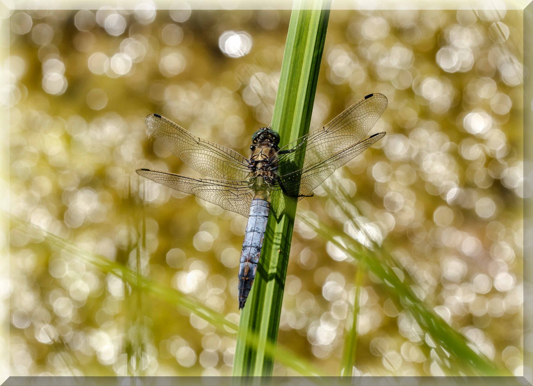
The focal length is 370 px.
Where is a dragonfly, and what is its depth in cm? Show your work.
Location: (264, 170)
Opposite edges: (141, 174), (384, 134)
Span in the image = √((384 - 141)² + (174 - 134)²) = 246 px
True span ≈ 7.0 cm
Distance from the camera = focal length · true span / span in the image = 370 · 7.0 / 246 = 10.5 cm
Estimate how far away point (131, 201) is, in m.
0.075
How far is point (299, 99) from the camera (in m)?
0.087
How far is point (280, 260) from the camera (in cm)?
8.1
